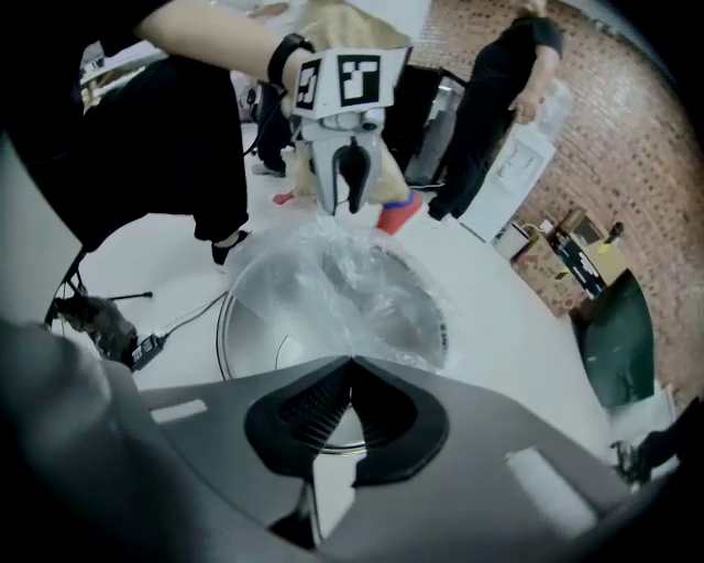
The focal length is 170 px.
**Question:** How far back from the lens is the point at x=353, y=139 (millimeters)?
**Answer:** 175

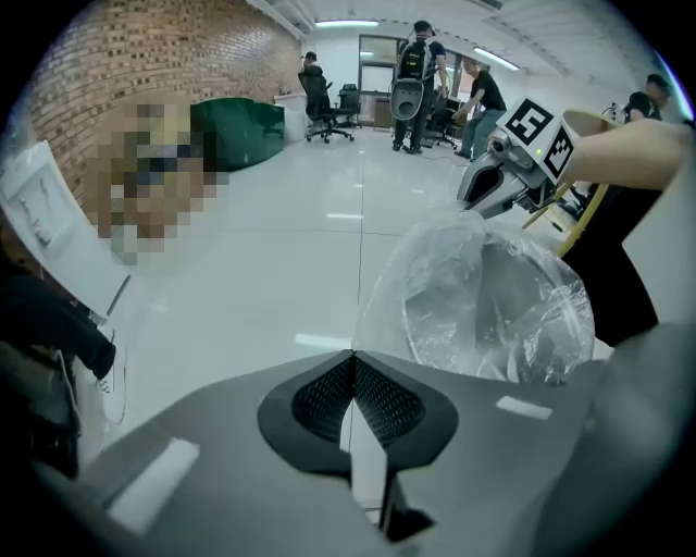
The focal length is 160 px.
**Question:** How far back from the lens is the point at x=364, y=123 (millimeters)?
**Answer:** 3274

